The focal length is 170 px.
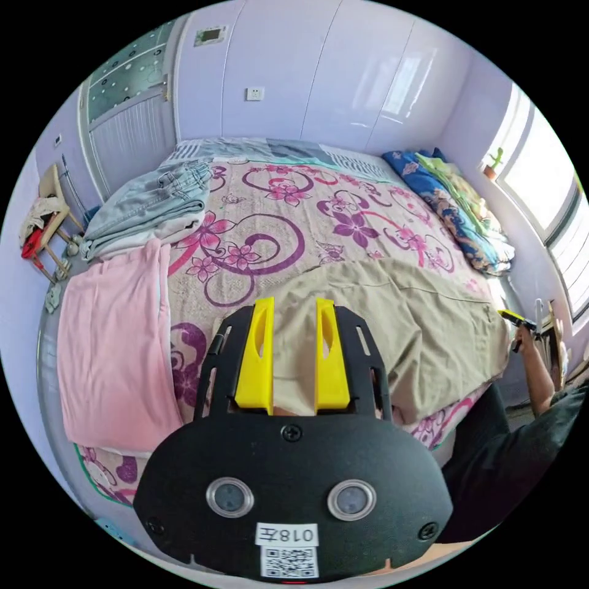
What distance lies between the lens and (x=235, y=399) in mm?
61

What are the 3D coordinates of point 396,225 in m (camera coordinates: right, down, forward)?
(0.352, -0.262, 0.520)

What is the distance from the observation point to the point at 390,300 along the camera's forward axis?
1.066 feet

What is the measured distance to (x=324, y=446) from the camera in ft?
0.137

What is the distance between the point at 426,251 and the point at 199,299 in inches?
26.84

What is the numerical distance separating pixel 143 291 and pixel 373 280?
414mm

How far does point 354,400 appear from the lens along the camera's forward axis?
0.060 m

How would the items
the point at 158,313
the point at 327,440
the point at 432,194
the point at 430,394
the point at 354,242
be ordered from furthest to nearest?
the point at 432,194 > the point at 354,242 > the point at 430,394 > the point at 158,313 > the point at 327,440

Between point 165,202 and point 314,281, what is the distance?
0.356 meters

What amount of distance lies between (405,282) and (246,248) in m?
0.379

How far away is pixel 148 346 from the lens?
17.6cm

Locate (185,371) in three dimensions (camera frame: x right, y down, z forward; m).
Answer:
(-0.161, 0.104, 0.204)

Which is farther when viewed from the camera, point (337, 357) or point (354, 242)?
point (354, 242)

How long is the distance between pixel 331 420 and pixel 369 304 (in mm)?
286

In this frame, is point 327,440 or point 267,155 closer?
point 327,440

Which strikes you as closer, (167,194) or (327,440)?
(327,440)

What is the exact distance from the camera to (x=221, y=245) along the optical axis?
1.083ft

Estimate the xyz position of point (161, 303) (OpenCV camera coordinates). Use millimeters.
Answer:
(-214, 6, 222)

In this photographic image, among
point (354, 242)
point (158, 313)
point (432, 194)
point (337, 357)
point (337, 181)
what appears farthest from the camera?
point (432, 194)

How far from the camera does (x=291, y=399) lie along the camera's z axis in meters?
0.203

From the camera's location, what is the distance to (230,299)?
11.16 inches

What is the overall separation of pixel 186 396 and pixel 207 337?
94mm

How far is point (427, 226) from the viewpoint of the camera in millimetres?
600
